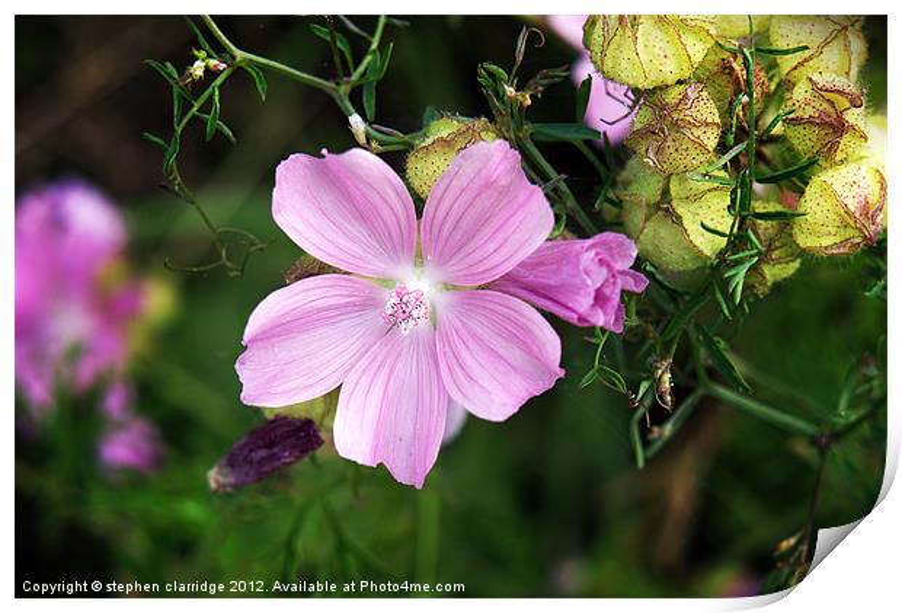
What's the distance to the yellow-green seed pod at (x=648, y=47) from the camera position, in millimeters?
259 millimeters.
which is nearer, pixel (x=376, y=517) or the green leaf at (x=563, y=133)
The green leaf at (x=563, y=133).
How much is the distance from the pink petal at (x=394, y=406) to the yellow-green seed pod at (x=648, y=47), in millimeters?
68 millimeters.
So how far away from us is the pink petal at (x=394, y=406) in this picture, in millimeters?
275 millimeters.
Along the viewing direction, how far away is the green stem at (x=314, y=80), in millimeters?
278 millimeters.
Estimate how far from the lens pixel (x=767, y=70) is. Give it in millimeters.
277 millimeters.
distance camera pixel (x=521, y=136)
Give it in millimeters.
269 millimeters.
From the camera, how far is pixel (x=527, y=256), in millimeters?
260 millimeters.
